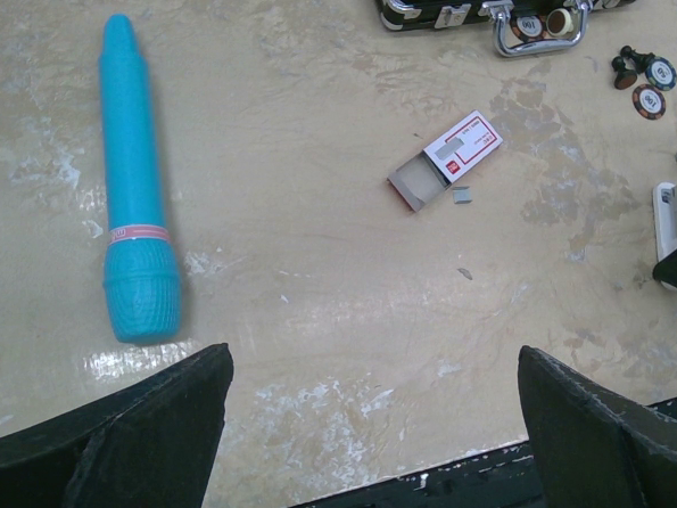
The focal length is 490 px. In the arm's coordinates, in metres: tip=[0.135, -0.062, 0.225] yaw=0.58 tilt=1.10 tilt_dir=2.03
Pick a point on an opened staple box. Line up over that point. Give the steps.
Opened staple box: pixel (445, 161)
Going straight down, the gripper lands at: (310, 379)
Error right in the image ≈ 0.099 m
Error up in the image ≈ 0.177 m
Image right, in the arm's axes = (cos(yaw), sin(yaw)) = (cos(0.58), sin(0.58)) = (0.836, 0.548)
Image up, in the arm's axes = (-sin(yaw), cos(yaw)) = (-0.548, 0.836)
Move = error right × image right + error up × image up = 0.099 × (0.836, 0.548) + 0.177 × (-0.548, 0.836) = (-0.014, 0.202) m
New position = tip + move = (0.135, -0.062) + (-0.014, 0.202) = (0.121, 0.140) m
Distance to move = √((-0.014)² + 0.202²) = 0.202 m
Lined up already (within 0.02 m)? 0.202 ≥ 0.02, so no
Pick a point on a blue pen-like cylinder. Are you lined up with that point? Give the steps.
Blue pen-like cylinder: pixel (137, 191)
Going straight down, the gripper lands at: (310, 379)
Error right in the image ≈ -0.120 m
Error up in the image ≈ 0.114 m
Image right, in the arm's axes = (cos(yaw), sin(yaw)) = (cos(0.58), sin(0.58)) = (0.836, 0.548)
Image up, in the arm's axes = (-sin(yaw), cos(yaw)) = (-0.548, 0.836)
Move = error right × image right + error up × image up = -0.120 × (0.836, 0.548) + 0.114 × (-0.548, 0.836) = (-0.163, 0.030) m
New position = tip + move = (0.135, -0.062) + (-0.163, 0.030) = (-0.028, -0.032) m
Distance to move = √((-0.163)² + 0.030²) = 0.166 m
Lined up (within 0.02 m)? 0.166 ≥ 0.02, so no
